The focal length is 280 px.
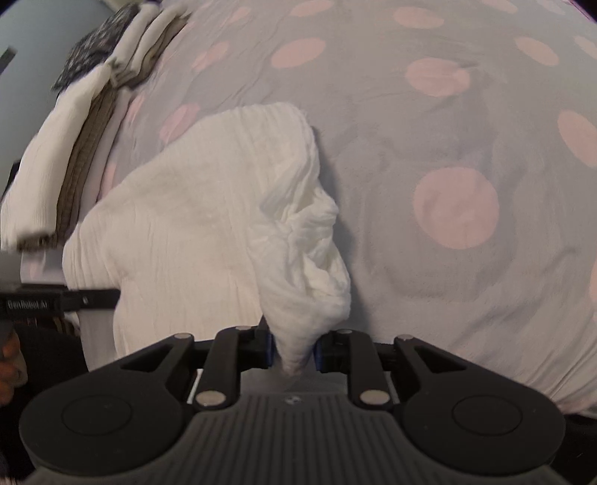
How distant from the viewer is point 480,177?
0.198 meters

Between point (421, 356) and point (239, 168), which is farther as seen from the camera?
point (239, 168)

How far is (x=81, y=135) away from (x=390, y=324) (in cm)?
49.6

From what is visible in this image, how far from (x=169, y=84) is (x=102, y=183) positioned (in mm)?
212

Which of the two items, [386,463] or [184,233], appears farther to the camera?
[184,233]

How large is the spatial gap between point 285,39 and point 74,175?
0.387 m

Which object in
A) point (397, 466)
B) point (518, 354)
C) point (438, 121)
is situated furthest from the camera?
point (438, 121)

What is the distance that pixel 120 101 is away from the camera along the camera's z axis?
1.296ft

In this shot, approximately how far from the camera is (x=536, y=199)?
0.177m

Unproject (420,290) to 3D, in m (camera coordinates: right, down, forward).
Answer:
(0.090, 0.028, 0.190)

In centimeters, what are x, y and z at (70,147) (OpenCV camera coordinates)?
(-34.4, -16.0, 30.1)

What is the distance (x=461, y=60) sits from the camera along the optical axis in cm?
23.6

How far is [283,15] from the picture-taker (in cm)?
37.0

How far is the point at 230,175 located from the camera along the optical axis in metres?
0.165

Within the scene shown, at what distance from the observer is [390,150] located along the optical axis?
0.231 m

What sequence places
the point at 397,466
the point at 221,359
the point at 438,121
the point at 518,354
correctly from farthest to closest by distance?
the point at 438,121 > the point at 518,354 > the point at 221,359 > the point at 397,466

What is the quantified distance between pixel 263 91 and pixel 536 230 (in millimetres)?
332

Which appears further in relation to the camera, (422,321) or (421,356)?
(422,321)

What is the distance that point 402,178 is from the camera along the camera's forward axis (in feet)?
0.717

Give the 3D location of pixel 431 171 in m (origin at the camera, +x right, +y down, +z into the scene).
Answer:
(0.114, -0.068, 0.212)

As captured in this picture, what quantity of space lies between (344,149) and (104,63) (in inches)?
19.84

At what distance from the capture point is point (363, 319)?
0.199 m

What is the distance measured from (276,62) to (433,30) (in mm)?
229
